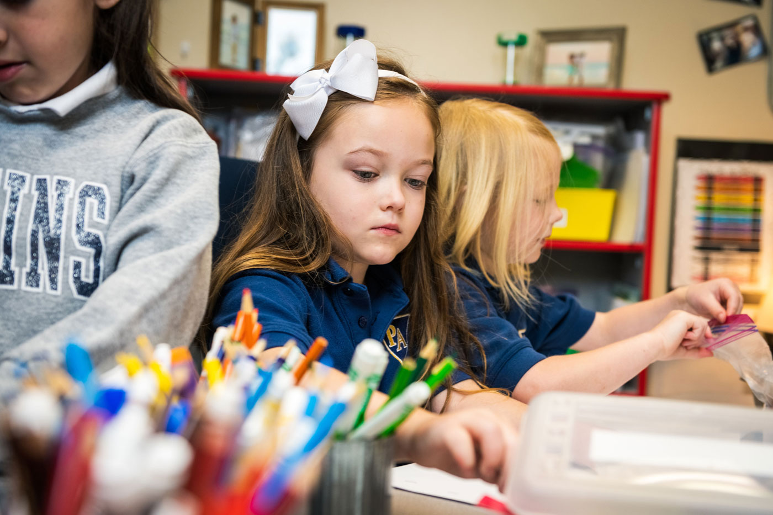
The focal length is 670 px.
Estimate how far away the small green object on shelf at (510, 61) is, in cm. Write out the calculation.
Opposite edges: (509, 35), (511, 85)
Real span across the view ≈ 16.3 cm
Span in the image = √((511 − 509)² + (85 − 35)²) = 50 px
Distance = focal length × real span ÷ span in the image = 670 × 16.3 ÷ 50 = 218.4 cm
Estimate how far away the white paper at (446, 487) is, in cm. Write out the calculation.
Opposite edges: (391, 474), (503, 497)
Real span across the view ≈ 10.4 cm
Span in the image = √((503 − 391)² + (497 − 474)²) = 114 px
Distance = focal length × real span ÷ span in the image = 670 × 10.4 ÷ 114 = 61.1 cm
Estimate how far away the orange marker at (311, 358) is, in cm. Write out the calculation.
Opposite edges: (325, 339), (294, 383)
Real span across the view ≈ 3.2 cm
Span in the image = √((325 − 294)² + (383 − 339)²) = 54 px
Distance = focal length × real span ÷ span in the image = 670 × 3.2 ÷ 54 = 39.7 cm
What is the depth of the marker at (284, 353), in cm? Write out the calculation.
Opposite edges: (291, 339), (273, 369)
Real span across the view ≈ 2.3 cm
Span in the image = √((291 − 273)² + (369 − 339)²) = 35 px
Distance = focal length × real span ÷ span in the image = 670 × 2.3 ÷ 35 = 44.0 cm
